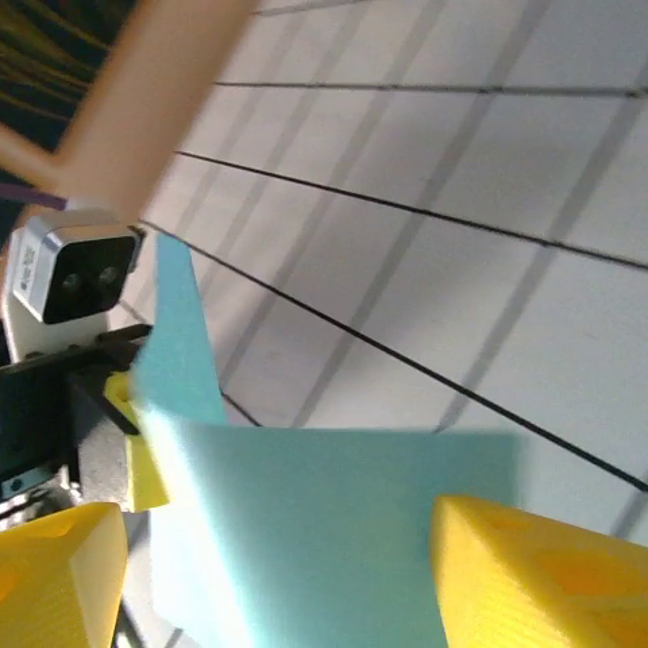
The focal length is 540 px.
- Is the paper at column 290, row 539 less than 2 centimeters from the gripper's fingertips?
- yes
